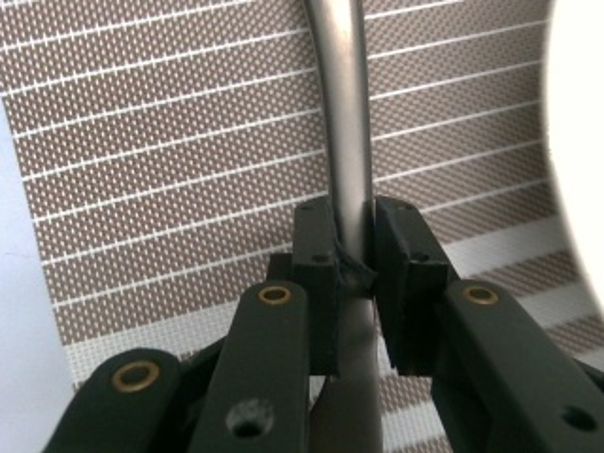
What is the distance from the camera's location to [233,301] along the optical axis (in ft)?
0.408

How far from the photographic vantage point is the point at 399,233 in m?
0.084

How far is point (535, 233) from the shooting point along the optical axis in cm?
13.0

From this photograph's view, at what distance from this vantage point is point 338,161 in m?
0.100

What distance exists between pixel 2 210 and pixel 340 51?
0.353 ft

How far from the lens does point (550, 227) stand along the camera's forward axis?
0.130 meters

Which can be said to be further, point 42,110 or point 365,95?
point 42,110

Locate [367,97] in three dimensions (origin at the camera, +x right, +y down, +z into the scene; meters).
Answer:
(0.016, -0.032, 0.101)

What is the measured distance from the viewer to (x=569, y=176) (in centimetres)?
9.5

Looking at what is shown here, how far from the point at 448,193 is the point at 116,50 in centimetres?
11.2

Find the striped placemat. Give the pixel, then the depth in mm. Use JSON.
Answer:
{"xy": [148, 189], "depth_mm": 125}

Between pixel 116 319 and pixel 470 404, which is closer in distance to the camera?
pixel 470 404

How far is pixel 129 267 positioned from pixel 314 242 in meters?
0.069

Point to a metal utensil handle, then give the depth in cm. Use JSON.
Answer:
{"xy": [344, 114], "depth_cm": 9.9}

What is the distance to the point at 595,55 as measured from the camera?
0.338ft

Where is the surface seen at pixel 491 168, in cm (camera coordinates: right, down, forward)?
(6.1, -1.8, 13.0)

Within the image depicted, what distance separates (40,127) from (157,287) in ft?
0.196

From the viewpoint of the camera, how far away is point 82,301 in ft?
0.402

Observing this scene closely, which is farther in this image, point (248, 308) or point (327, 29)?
point (327, 29)
